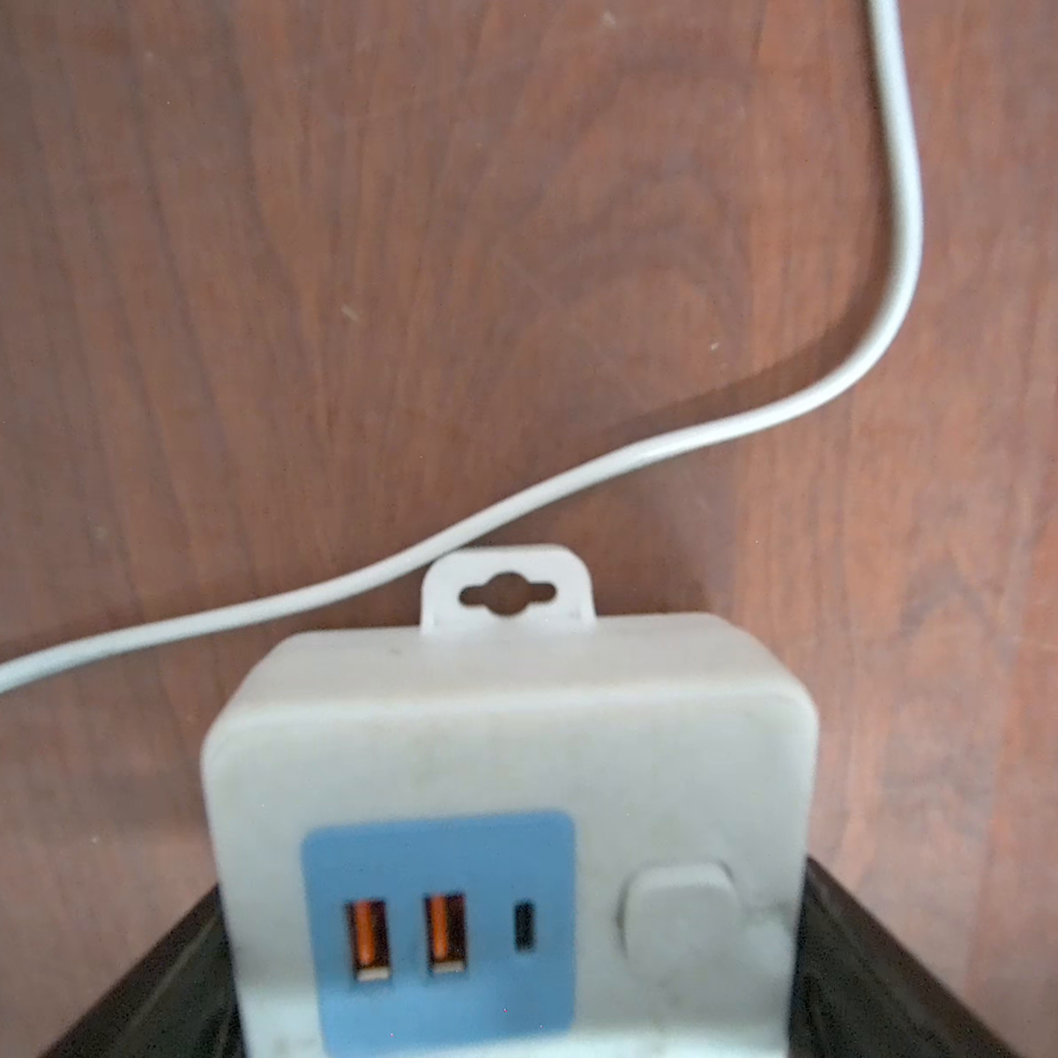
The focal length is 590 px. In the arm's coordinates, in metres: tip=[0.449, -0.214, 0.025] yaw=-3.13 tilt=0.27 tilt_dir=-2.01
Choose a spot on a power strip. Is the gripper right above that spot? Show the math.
Power strip: pixel (506, 802)
Where the gripper would land: (531, 870)
Error right in the image ≈ -0.006 m
Error up in the image ≈ 0.028 m
Image right, in the arm's axes = (cos(yaw), sin(yaw)) = (cos(-3.13), sin(-3.13)) = (-1.000, -0.012)
Image up, in the arm's axes = (-sin(yaw), cos(yaw)) = (0.012, -1.000)
Move = error right × image right + error up × image up = -0.006 × (-1.000, -0.012) + 0.028 × (0.012, -1.000) = (0.006, -0.028) m
Goal = tip + move = (0.449, -0.214) + (0.006, -0.028) = (0.455, -0.242) m
Distance to move = √(0.006² + (-0.028)²) = 0.029 m
Lined up (within 0.02 m)? 0.029 ≥ 0.02, so no
